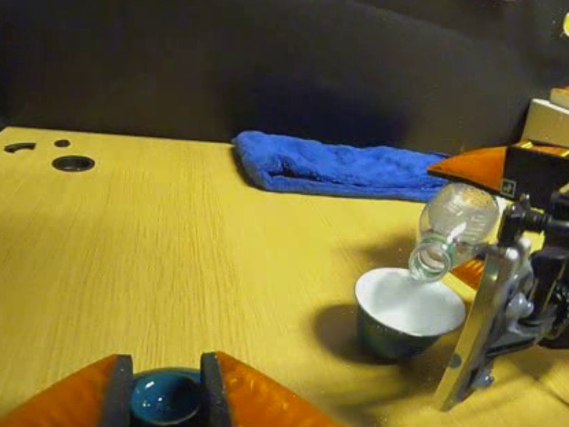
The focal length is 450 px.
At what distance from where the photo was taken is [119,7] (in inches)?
19.14

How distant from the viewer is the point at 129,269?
13.84 inches

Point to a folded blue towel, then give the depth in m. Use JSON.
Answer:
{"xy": [335, 162], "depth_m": 0.667}

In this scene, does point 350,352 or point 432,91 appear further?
point 432,91

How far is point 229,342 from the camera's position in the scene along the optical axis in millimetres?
298

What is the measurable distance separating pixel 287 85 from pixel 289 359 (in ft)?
1.537

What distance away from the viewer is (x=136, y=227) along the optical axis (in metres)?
0.420

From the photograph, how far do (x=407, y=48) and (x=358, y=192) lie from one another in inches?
10.61

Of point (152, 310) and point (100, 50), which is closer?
point (152, 310)

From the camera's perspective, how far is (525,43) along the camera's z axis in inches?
25.79

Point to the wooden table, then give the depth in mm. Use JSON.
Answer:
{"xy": [47, 302], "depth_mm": 286}

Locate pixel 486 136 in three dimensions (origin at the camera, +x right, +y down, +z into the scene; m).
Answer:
(0.398, -0.148, 0.783)

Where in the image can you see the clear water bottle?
(451, 229)

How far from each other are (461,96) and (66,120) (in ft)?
2.156

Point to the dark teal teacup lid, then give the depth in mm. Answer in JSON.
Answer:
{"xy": [165, 397], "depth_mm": 121}

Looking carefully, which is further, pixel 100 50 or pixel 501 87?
pixel 501 87

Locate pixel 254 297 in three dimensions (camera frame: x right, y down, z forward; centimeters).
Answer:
(-2.2, 7.6, 35.2)

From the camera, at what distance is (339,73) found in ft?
2.078

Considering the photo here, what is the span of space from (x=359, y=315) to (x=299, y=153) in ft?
1.325

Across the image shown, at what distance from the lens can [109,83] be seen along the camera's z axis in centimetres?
56.9

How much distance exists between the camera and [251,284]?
368 millimetres
